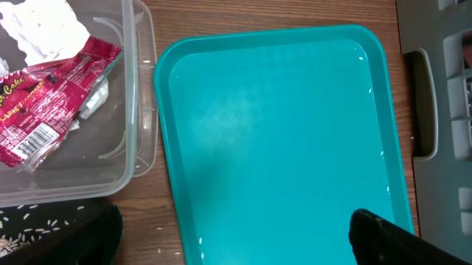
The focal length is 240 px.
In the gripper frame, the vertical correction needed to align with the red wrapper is 0.017 meters up.
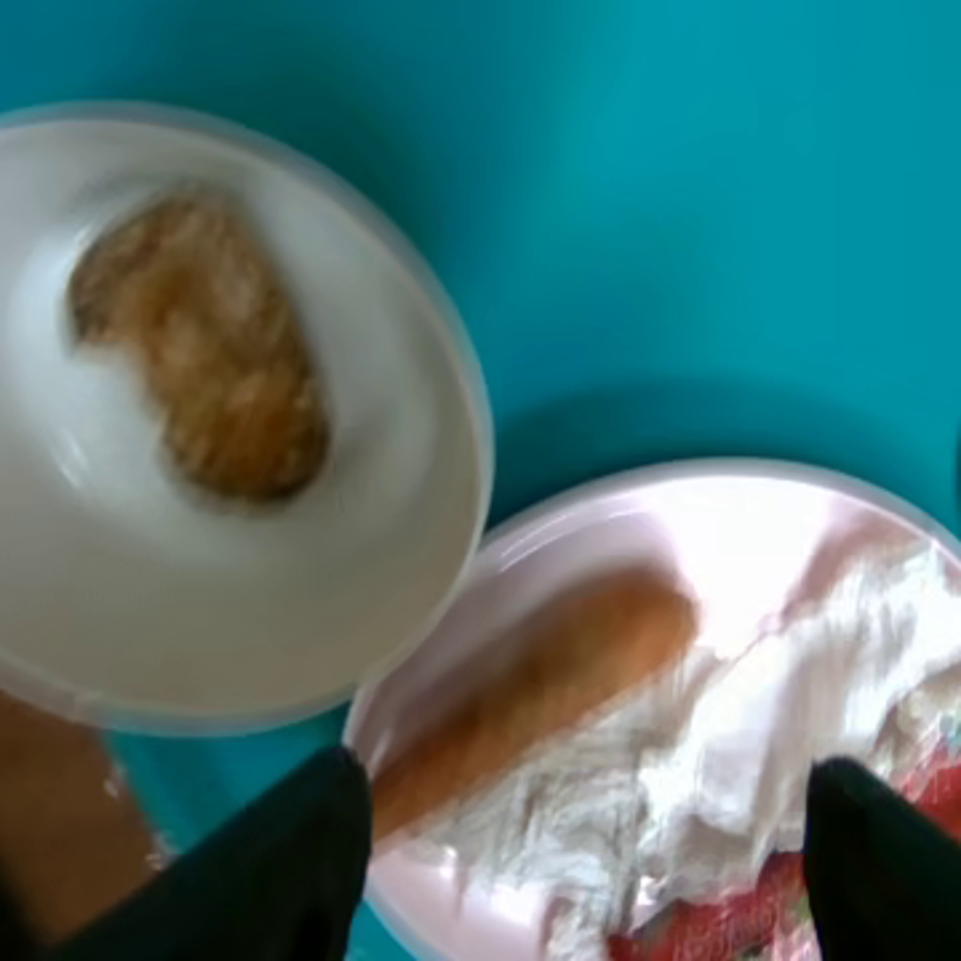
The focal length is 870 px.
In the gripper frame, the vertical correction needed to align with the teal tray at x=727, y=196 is 0.044 meters up.
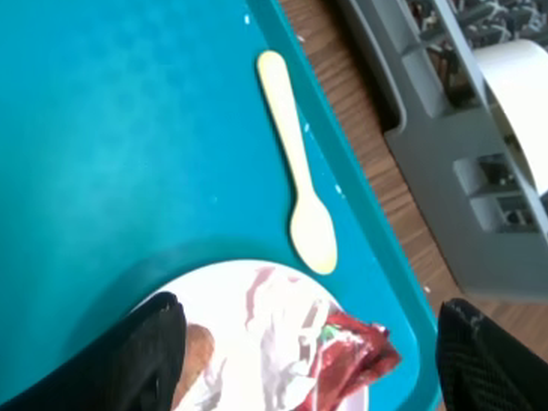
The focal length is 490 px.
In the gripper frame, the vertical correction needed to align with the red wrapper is 0.184 meters down.
